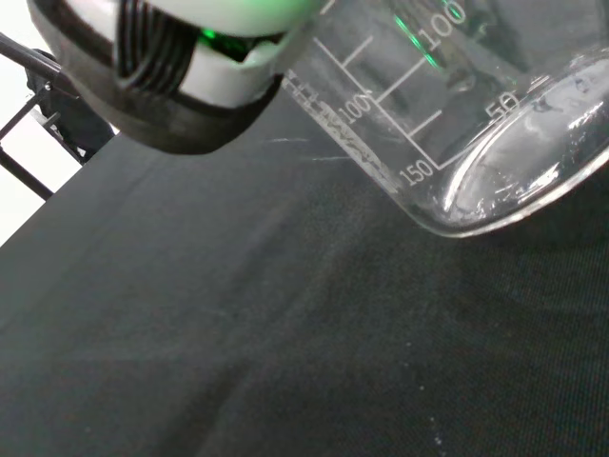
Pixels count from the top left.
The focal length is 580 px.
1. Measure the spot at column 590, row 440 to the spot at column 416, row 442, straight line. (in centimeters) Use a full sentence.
The 3D distance between the spot at column 590, row 440 and the spot at column 416, row 442 comes to 3.3 cm.
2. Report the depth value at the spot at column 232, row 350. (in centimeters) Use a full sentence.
The spot at column 232, row 350 has a depth from the camera of 18.0 cm.
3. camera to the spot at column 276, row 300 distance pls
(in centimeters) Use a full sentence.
The range from the camera to the spot at column 276, row 300 is 18.8 cm.
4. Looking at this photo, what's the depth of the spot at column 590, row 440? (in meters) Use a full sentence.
The camera sees the spot at column 590, row 440 at a depth of 0.096 m.
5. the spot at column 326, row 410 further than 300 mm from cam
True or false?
False
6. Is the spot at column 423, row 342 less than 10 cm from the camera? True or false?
False
